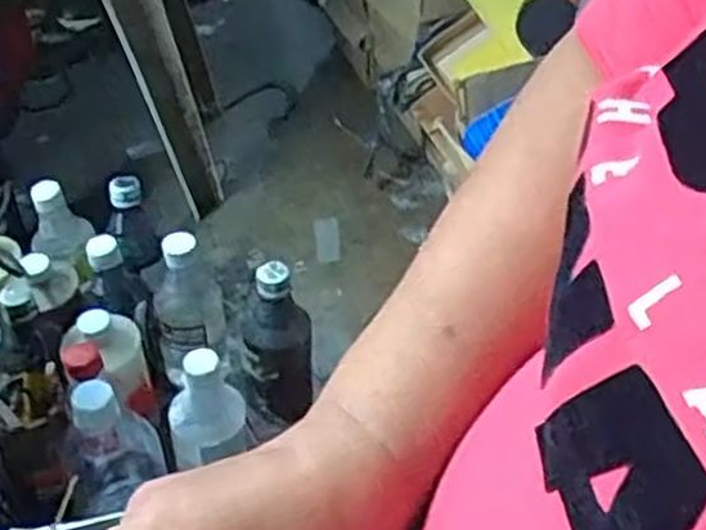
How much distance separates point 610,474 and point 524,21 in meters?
0.953

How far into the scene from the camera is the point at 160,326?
2.853 feet

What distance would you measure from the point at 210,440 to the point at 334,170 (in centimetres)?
52.4

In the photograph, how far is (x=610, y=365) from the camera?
19.3 centimetres

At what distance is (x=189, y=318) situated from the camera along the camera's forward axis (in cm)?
88.0

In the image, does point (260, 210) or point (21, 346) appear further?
point (260, 210)

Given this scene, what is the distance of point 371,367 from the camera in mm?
311

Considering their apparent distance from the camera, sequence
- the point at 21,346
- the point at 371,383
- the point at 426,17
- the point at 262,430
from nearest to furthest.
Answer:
the point at 371,383 < the point at 21,346 < the point at 262,430 < the point at 426,17

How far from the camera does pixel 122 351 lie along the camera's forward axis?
829mm

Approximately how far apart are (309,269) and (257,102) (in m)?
0.364

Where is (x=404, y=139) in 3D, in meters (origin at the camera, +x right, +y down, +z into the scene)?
(0.069, -0.168, 1.202)

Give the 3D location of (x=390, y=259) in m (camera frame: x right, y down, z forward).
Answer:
(0.045, -0.007, 1.101)

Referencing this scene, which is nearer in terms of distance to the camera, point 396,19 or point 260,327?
point 260,327

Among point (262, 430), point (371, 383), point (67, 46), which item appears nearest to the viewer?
point (371, 383)

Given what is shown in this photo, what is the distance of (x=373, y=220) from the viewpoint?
1.155m

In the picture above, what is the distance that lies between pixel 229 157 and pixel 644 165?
1.090m

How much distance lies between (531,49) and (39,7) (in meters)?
0.802

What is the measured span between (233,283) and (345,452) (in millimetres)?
804

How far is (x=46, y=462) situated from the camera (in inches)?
30.51

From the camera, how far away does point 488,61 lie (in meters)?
1.091

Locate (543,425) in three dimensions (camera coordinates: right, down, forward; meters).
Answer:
(0.047, 0.040, 0.225)

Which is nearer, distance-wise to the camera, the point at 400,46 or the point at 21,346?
the point at 21,346

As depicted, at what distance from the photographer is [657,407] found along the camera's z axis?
180 millimetres
